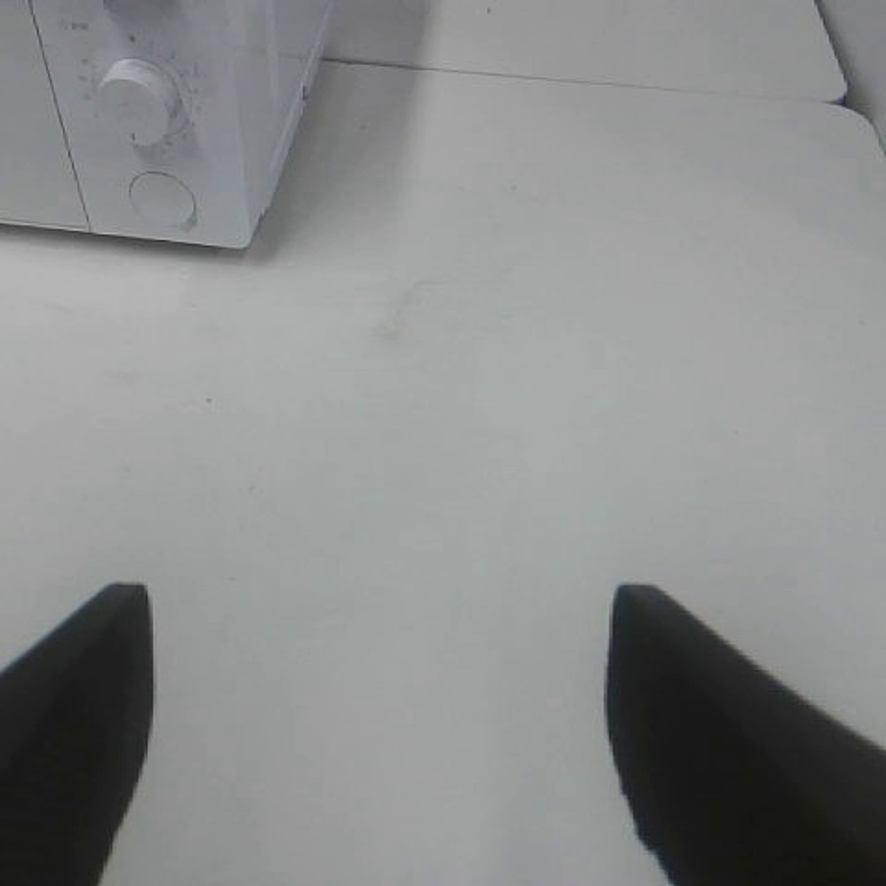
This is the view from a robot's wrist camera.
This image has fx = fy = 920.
In the left-right direction, the microwave at x=32, y=111 is displaced from the claw by 6.7 in to the left.
The up/down move of the end effector in its own frame that lines it up with the microwave at x=32, y=111 is 1.7 in up.
In the gripper's forward direction, the gap from the tips to the microwave at x=32, y=111 measures 15.7 in.
